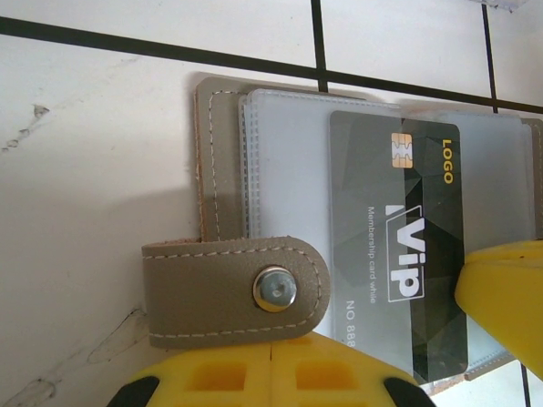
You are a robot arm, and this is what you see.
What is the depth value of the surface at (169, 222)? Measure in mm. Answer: approximately 90 mm
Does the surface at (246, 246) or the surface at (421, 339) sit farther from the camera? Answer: the surface at (421, 339)
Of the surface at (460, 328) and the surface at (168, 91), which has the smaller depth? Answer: the surface at (168, 91)
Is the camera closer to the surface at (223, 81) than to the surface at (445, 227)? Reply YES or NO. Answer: YES
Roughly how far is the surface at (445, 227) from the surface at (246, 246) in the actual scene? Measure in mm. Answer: approximately 80 mm
